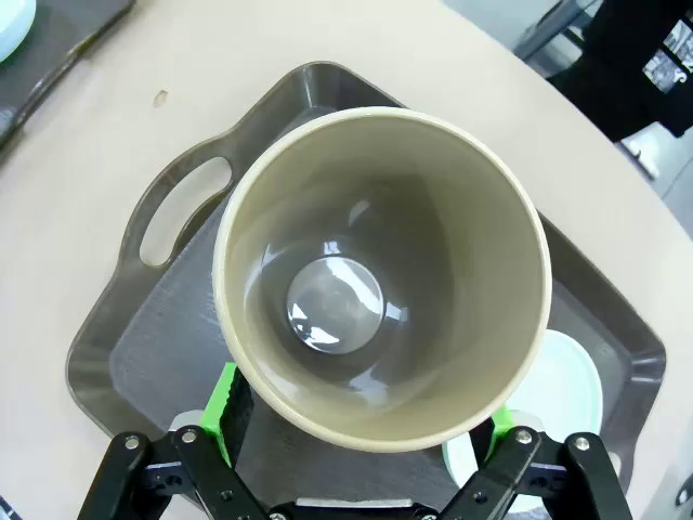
[request] Of the spot at column 502, row 234 and the spot at column 231, row 35, which has the smaller depth? Use a full sentence.
[reply] Between the spot at column 502, row 234 and the spot at column 231, row 35, the one closer to the camera is the spot at column 502, row 234.
[request] Tell me how far into the scene the spot at column 175, row 91 sits, measured from the camera. A rough figure will do. Use a full sentence.
[reply] The distance from the camera to the spot at column 175, row 91 is 0.26 m.
[request] does the spot at column 177, row 77 sit further than 0.2 m away from the lens
True or false?
[reply] True.
